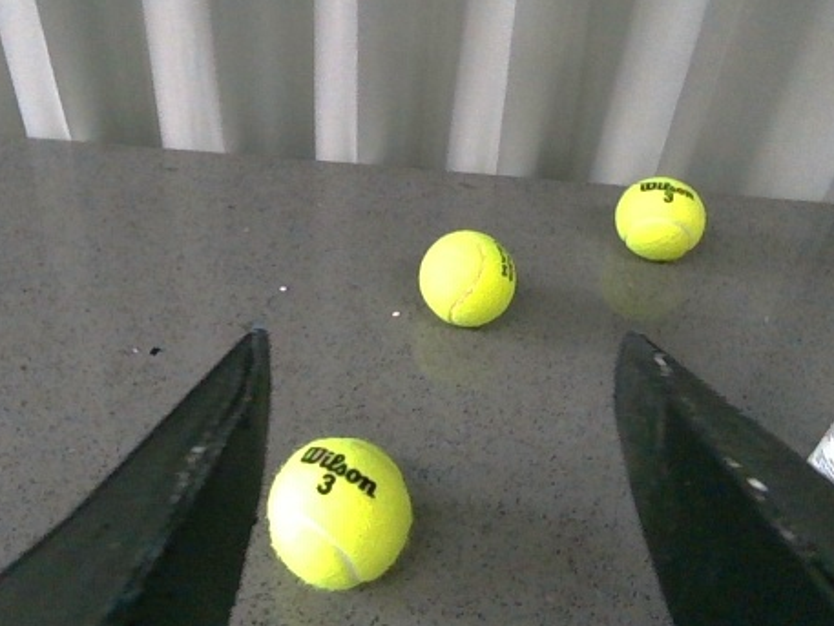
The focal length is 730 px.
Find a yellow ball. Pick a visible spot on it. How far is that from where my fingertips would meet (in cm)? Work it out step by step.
Where the fingertips would meet: pixel (431, 361), depth ≈ 10.2 cm
Yellow ball: pixel (338, 502), depth ≈ 32.3 cm
Forward = object depth - fingertip depth = 32.3 - 10.2 = 22.1 cm
Right of the fingertips ≈ -2.2 cm
Down from the fingertips ≈ 11.0 cm
Distance = sqrt(forward^2 + right^2 + down^2) = sqrt(22.1^2 + (-2.2)^2 + 11.0^2) = 24.8 cm
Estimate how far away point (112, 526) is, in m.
0.065
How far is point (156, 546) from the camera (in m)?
0.063
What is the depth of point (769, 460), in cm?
7.4
